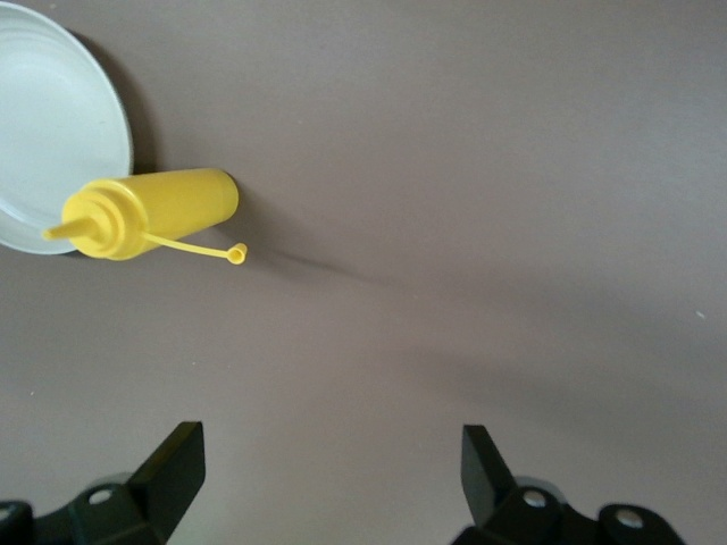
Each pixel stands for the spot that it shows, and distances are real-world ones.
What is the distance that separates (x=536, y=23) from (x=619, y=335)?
26.7 centimetres

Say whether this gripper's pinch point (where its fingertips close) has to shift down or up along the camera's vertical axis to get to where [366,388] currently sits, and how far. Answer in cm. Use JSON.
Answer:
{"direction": "down", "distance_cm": 5.1}

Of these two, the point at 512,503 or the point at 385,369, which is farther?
the point at 385,369

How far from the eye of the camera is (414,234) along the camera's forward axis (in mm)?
375

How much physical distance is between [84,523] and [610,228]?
0.384m

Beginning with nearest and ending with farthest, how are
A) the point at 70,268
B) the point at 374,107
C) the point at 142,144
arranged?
the point at 374,107, the point at 142,144, the point at 70,268

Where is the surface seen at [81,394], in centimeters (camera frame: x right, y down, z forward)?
(-30.5, 12.9, 46.5)

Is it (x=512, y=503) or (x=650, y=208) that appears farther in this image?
(x=650, y=208)

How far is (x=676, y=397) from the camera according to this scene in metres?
0.399

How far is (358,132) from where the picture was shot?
1.169ft

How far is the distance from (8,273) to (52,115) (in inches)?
6.66

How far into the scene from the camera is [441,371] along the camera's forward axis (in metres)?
0.413

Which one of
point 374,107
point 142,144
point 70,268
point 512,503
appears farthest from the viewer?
point 70,268

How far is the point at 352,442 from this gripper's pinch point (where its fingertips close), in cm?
30.5

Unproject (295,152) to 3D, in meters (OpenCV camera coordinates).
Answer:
(-0.059, -0.102, 0.366)

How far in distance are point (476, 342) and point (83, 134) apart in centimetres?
39.0

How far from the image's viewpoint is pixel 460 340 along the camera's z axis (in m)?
0.401

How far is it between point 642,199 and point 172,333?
1.434ft

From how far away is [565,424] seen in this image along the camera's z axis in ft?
1.372

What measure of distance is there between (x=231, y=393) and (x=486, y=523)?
39.3cm

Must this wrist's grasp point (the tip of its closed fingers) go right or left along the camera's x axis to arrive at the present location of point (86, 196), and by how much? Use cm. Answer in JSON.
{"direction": "left", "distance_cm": 14.1}

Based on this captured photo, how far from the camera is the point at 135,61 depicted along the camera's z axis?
0.357m

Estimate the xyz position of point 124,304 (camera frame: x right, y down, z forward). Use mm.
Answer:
(-237, 30, 427)

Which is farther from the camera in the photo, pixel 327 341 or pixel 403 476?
pixel 403 476

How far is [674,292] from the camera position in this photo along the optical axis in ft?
1.214

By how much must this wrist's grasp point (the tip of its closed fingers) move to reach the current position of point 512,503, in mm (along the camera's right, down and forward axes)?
(45, -6, -61)

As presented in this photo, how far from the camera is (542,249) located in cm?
37.0
